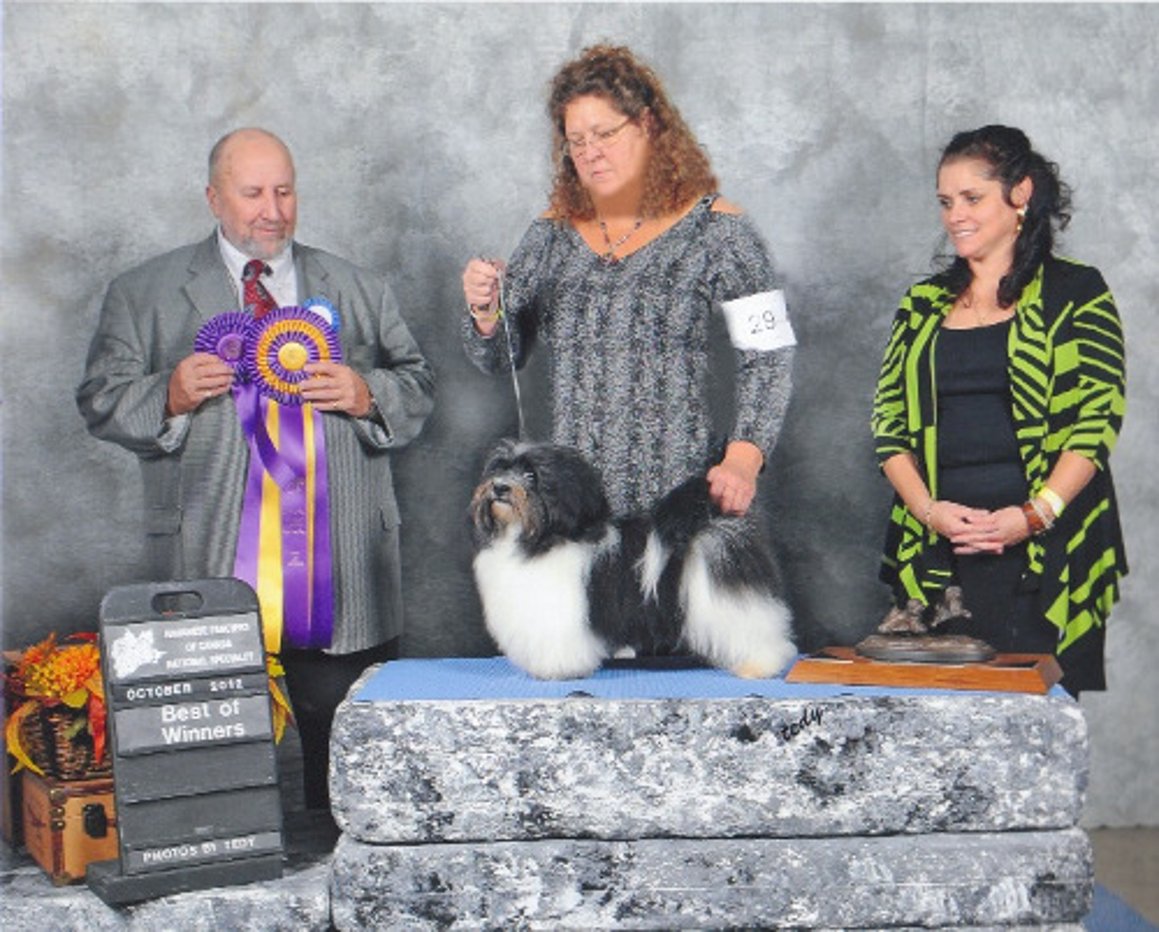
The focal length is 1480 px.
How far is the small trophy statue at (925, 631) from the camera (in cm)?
250.4
